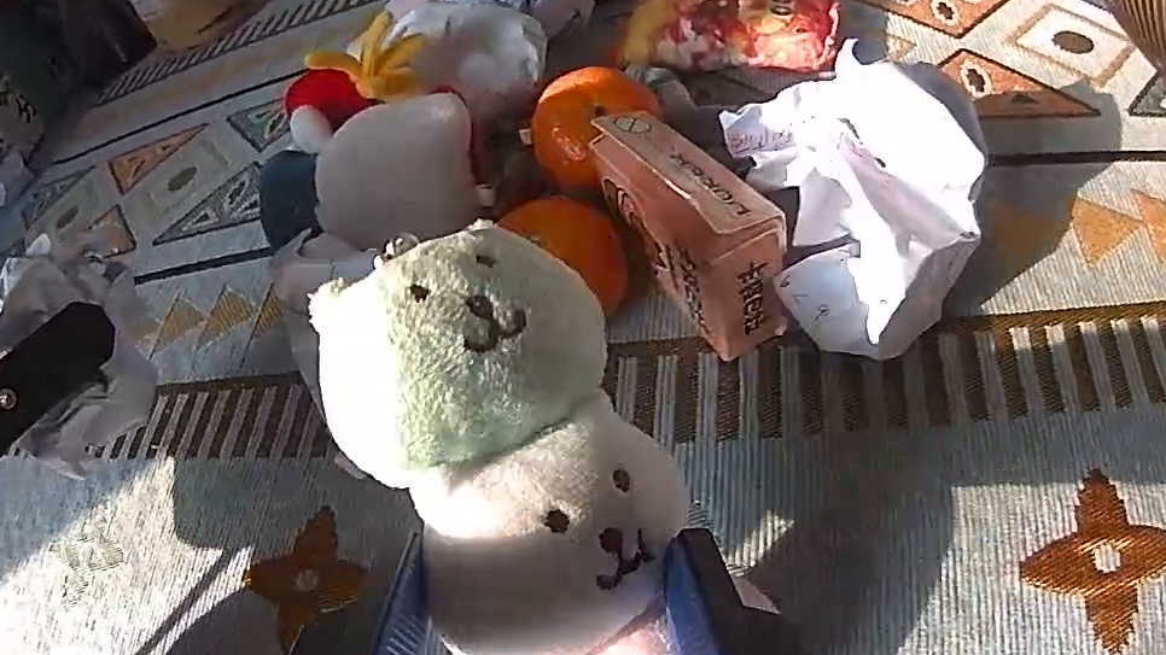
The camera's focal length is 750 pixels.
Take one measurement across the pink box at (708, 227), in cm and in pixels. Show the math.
True span: about 6.7 cm
Edges: (640, 113), (774, 337)
Span in pixels = sqrt((774 - 640)^2 + (337 - 113)^2) = 261 px
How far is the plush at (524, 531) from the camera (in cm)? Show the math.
True span: about 4.4 cm
Edges: (426, 581), (672, 458)
Span in pixels = sqrt((672 - 426)^2 + (581 - 458)^2) = 275 px
Distance = focal length * true span / span in pixels = 750 * 4.4 / 275 = 12.0 cm
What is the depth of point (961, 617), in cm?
13.5
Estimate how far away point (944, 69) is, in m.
0.221
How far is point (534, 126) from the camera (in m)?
0.211
